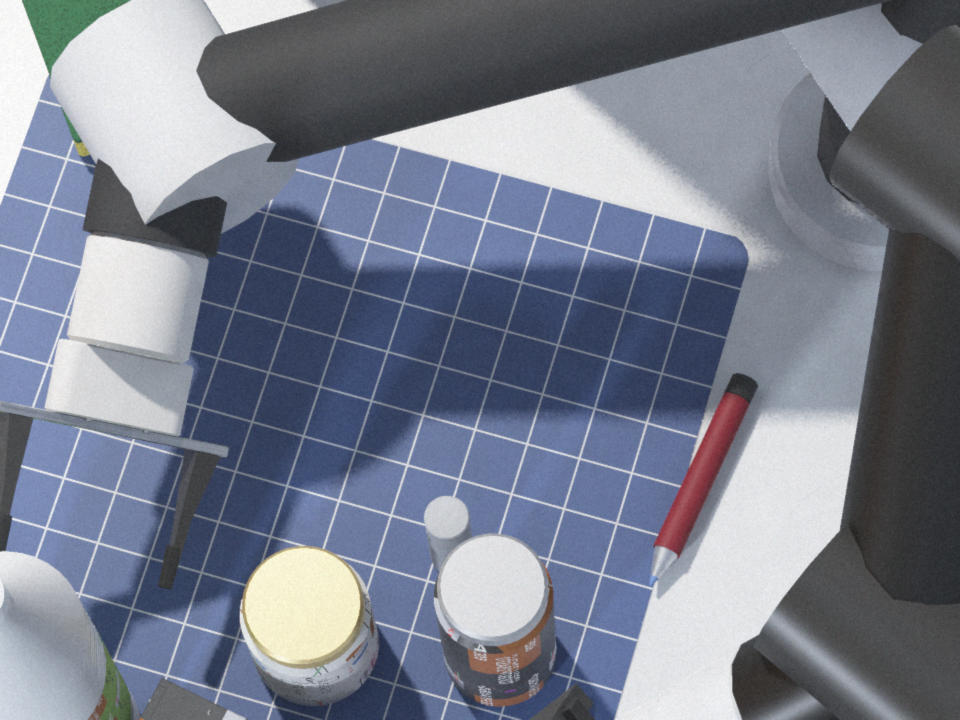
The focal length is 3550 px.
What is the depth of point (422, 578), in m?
2.049
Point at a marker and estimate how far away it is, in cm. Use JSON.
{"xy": [702, 473], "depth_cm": 204.6}
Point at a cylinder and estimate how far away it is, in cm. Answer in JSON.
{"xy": [446, 527], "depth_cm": 197.6}
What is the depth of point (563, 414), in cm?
207.8
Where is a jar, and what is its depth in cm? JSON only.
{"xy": [309, 626], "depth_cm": 194.3}
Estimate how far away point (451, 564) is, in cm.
189.6
